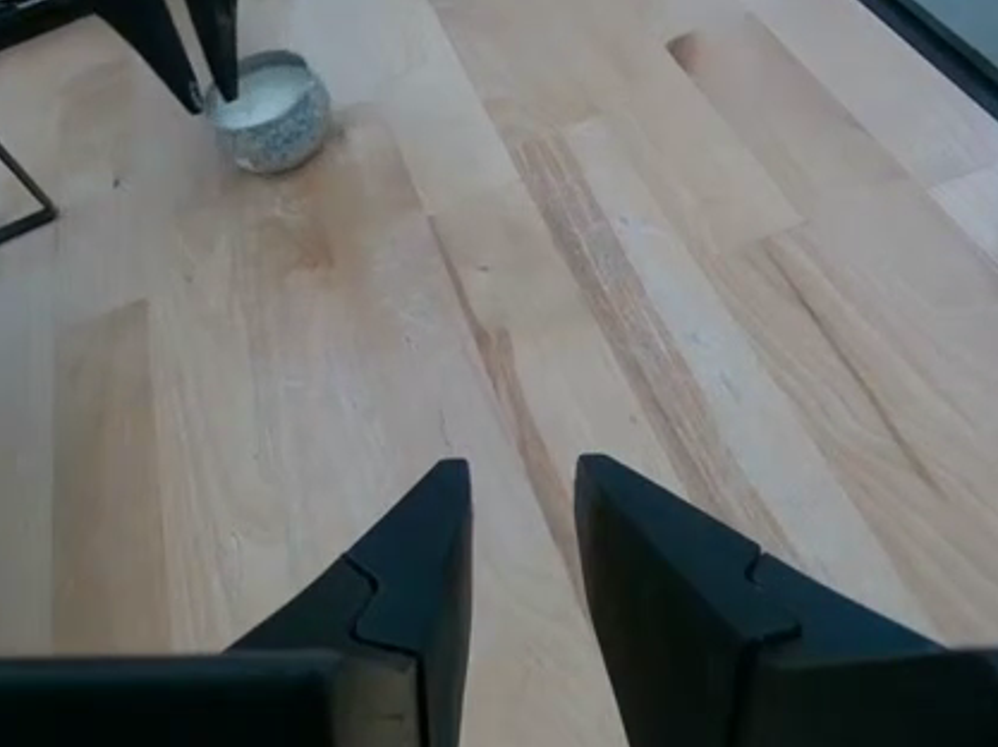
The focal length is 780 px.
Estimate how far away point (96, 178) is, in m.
0.433
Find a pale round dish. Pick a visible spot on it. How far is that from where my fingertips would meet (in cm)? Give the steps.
Where the fingertips would meet: at (516, 483), depth ≈ 11.0 cm
Pale round dish: at (271, 123), depth ≈ 37.6 cm
Ahead = object depth - fingertip depth = 37.6 - 11.0 = 26.6 cm
Right of the fingertips ≈ -9.4 cm
Down from the fingertips ≈ -12.8 cm
Straight-line distance = √(ahead² + right² + down²) = √(26.6² + (-9.4)² + (-12.8)²) = 31.0 cm
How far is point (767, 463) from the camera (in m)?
0.262
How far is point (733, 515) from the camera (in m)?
0.255
